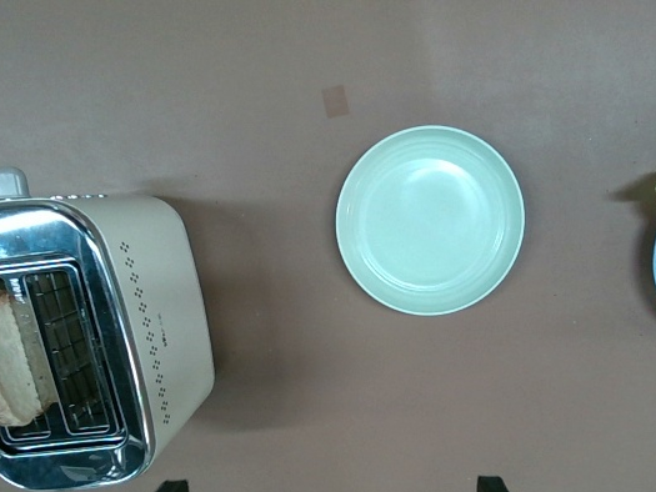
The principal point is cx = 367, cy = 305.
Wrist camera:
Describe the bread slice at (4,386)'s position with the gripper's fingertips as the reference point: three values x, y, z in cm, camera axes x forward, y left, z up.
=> (19.3, 26.0, 0.2)
